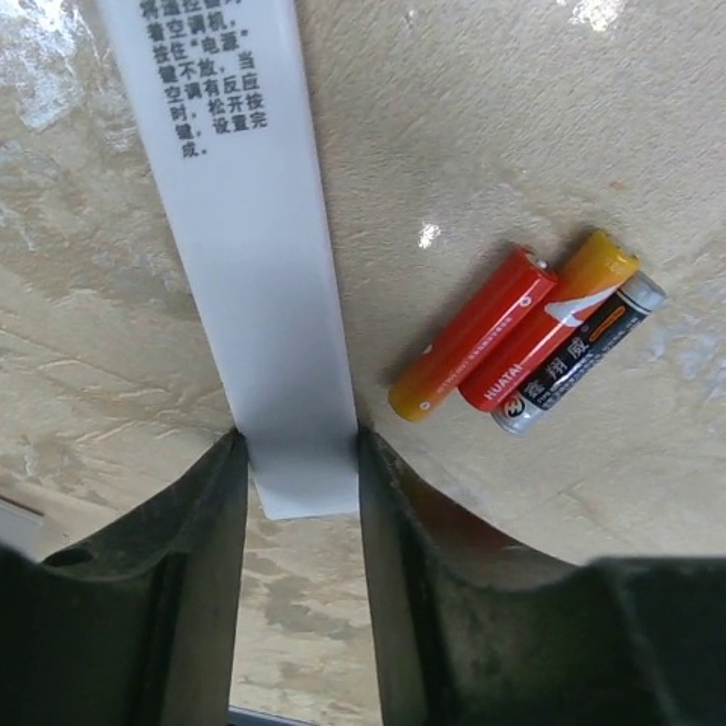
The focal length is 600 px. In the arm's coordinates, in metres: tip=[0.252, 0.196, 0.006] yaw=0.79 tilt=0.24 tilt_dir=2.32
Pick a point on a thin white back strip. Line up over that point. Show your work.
Thin white back strip: pixel (210, 68)
Spot straight below the gripper: (302, 443)
Gap right in the picture ≈ -0.012 m
Gap up in the picture ≈ 0.088 m
Picture right, in the arm's axes = (cos(yaw), sin(yaw)) = (cos(0.79), sin(0.79)) = (0.704, 0.710)
Picture up, in the arm's axes = (-sin(yaw), cos(yaw)) = (-0.710, 0.704)
Move = gap right * picture right + gap up * picture up = -0.012 * (0.704, 0.710) + 0.088 * (-0.710, 0.704) = (-0.071, 0.053) m
Goal = tip + move = (0.252, 0.196) + (-0.071, 0.053) = (0.181, 0.249) m
Length of the move = sqrt((-0.071)^2 + 0.053^2) = 0.089 m
Lined up before the move (within 0.02 m)? 0.089 >= 0.02, so no
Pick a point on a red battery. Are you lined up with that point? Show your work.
Red battery: pixel (519, 283)
Spot straight below the gripper: (302, 443)
Gap right in the picture ≈ 0.041 m
Gap up in the picture ≈ 0.051 m
Picture right, in the arm's axes = (cos(yaw), sin(yaw)) = (cos(0.79), sin(0.79)) = (0.704, 0.710)
Picture up, in the arm's axes = (-sin(yaw), cos(yaw)) = (-0.710, 0.704)
Move = gap right * picture right + gap up * picture up = 0.041 * (0.704, 0.710) + 0.051 * (-0.710, 0.704) = (-0.007, 0.065) m
Goal = tip + move = (0.252, 0.196) + (-0.007, 0.065) = (0.245, 0.261) m
Length of the move = sqrt((-0.007)^2 + 0.065^2) = 0.065 m
Lined up (within 0.02 m)? 0.065 >= 0.02, so no
